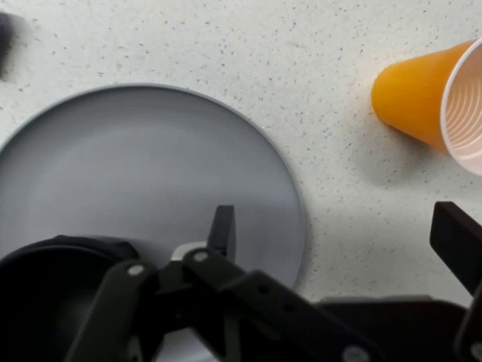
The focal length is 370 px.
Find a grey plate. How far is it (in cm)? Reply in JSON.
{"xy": [141, 151], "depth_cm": 29.8}
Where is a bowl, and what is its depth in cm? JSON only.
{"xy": [35, 301], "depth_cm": 26.0}
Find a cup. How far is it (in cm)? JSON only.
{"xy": [412, 90], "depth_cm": 25.0}
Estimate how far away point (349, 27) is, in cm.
30.8
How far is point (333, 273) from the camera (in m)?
0.370
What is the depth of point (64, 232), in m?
0.303
